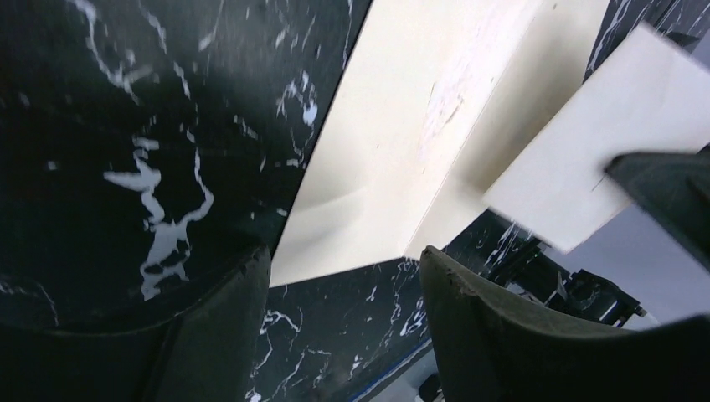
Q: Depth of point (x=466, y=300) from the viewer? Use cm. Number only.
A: 8.8
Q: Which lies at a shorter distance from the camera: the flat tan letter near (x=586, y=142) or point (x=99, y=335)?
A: point (x=99, y=335)
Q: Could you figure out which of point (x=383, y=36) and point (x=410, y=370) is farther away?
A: point (x=410, y=370)
